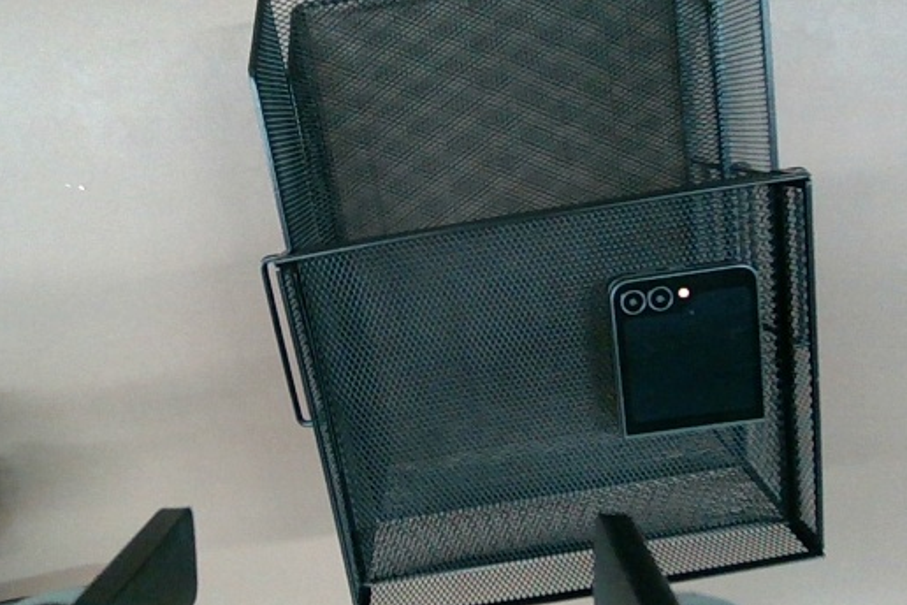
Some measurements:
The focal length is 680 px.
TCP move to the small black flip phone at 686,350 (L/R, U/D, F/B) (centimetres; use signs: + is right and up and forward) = 12.9, 0.7, 16.9
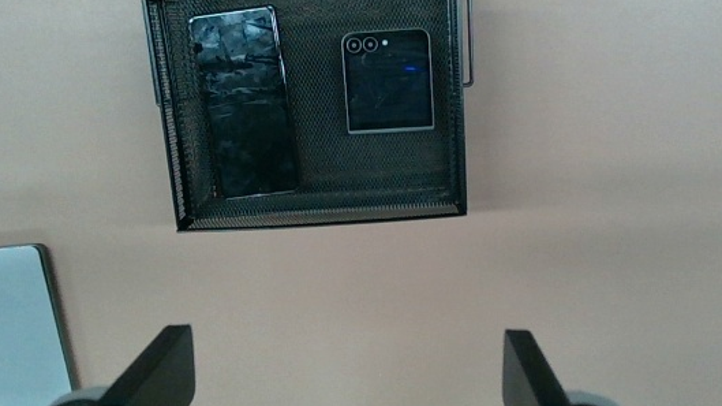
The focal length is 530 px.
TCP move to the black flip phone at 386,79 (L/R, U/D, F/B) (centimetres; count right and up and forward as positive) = 1.2, 8.5, 27.7
